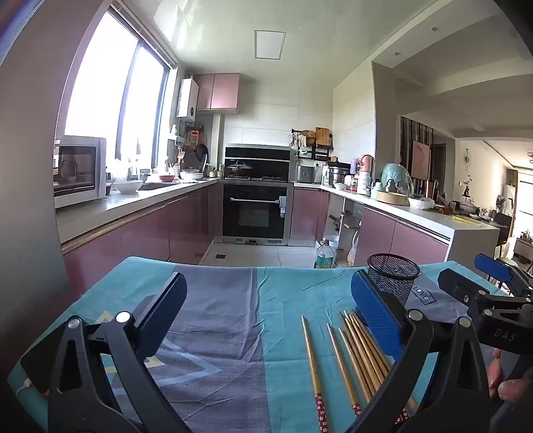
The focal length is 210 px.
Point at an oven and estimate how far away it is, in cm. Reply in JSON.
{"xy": [256, 208], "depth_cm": 232.9}
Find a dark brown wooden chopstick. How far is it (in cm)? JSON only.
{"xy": [315, 370], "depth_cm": 16.6}
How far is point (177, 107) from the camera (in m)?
2.003
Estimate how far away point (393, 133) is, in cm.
156.1
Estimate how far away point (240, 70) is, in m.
2.144
